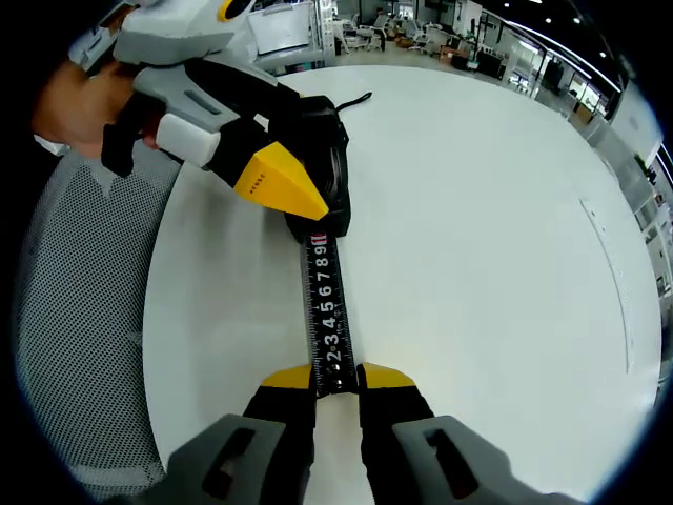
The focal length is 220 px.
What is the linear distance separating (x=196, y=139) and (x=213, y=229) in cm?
11.7

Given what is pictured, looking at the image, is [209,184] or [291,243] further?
[209,184]

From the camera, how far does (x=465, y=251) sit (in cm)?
15.5

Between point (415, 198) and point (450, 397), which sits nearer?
point (450, 397)

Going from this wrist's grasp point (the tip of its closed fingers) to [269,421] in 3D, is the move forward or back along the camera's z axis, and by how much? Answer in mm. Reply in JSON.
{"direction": "back", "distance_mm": 67}

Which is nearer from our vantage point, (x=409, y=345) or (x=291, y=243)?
(x=409, y=345)

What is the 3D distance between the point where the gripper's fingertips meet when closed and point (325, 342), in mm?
21

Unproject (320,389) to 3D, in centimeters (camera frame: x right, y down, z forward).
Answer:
(-1.1, 7.0, 10.5)

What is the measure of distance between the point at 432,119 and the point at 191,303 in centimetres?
34.6

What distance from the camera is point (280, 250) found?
0.163m

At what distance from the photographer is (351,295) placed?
0.146 m

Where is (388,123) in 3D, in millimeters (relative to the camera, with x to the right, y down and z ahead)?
(60, -168, 232)

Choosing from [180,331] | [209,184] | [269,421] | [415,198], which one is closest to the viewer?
[269,421]

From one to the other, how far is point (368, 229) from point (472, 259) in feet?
0.282

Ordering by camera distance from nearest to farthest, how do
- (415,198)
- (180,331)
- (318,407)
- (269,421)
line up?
(269,421) → (318,407) → (180,331) → (415,198)

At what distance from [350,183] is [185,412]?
23.8cm

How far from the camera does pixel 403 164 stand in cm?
19.7

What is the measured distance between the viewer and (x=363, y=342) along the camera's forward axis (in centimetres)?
13.2

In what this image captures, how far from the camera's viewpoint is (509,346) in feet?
0.396

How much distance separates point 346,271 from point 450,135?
0.225 meters

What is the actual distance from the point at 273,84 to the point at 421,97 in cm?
27.0

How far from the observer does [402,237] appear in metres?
0.163

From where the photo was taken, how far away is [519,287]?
0.139 m

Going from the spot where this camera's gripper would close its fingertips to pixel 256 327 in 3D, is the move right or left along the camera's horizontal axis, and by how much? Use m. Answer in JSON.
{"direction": "left", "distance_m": 0.061}

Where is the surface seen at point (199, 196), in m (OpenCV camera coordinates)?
(-0.151, -0.069, 0.197)

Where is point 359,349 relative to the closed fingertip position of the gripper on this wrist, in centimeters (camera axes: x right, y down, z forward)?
(0.8, -0.6, 0.5)

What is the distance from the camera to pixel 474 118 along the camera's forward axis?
0.823 feet
